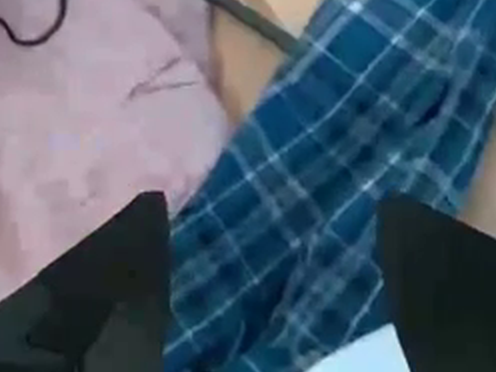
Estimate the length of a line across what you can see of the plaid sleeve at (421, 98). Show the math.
Real span: about 10.0 cm
Edges: (308, 30), (485, 138)
Apparent span = sqrt((485 - 308)^2 + (138 - 30)^2) = 207 px
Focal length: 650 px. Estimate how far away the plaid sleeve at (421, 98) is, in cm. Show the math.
Distance = focal length * real span / apparent span = 650 * 10.0 / 207 = 31.4 cm
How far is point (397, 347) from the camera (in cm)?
23.9
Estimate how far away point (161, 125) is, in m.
0.331
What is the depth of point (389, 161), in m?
0.291
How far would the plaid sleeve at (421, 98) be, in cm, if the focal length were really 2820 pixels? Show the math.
Distance = focal length * real span / apparent span = 2820 * 10.0 / 207 = 136.2 cm
